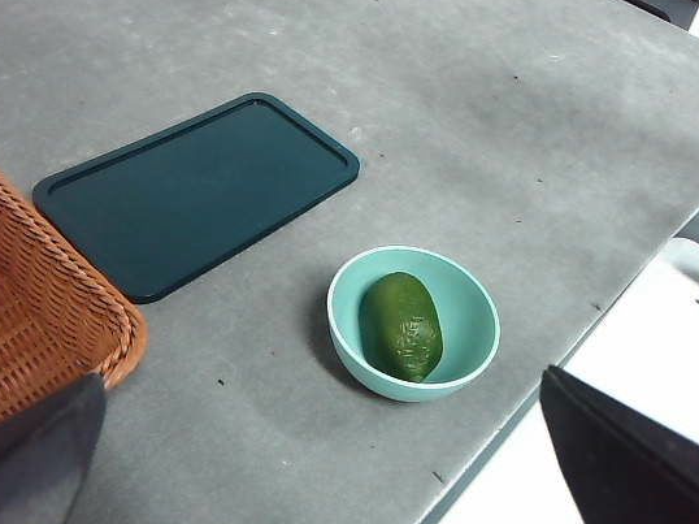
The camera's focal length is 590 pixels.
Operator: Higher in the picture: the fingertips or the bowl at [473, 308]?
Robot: the bowl at [473, 308]
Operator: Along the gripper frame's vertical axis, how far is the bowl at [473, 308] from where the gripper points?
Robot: down by 12.7 centimetres
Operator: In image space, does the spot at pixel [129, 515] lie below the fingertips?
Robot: yes
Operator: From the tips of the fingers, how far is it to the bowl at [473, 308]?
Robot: 33.2 centimetres
